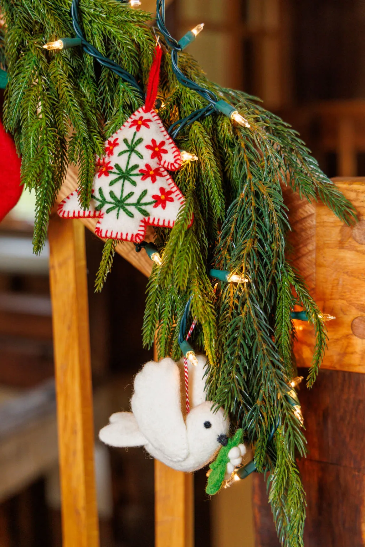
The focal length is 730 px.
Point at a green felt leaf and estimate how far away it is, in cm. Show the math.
Pixel: (221, 464)
Endpoints: (207, 493), (238, 429)
Apparent size = sqrt((238 - 207)^2 + (493 - 429)^2) = 71 px
Real size: about 5.9 cm
Depth = focal length * real size / apparent size = 730 * 5.9 / 71 = 60.7 cm
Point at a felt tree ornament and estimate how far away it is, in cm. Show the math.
Pixel: (133, 175)
Endpoints: (114, 238), (160, 47)
Apparent size = sqrt((160 - 114)^2 + (238 - 47)^2) = 196 px
Real size: about 16.3 cm
Depth = focal length * real size / apparent size = 730 * 16.3 / 196 = 60.7 cm
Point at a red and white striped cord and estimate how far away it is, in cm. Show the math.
Pixel: (187, 371)
Endpoints: (186, 412), (195, 317)
Apparent size = sqrt((195 - 186)^2 + (412 - 317)^2) = 95 px
Real size: about 8.3 cm
Depth = focal length * real size / apparent size = 730 * 8.3 / 95 = 63.8 cm
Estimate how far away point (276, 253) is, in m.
0.617
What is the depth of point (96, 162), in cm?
61.9
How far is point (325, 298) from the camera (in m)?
0.670
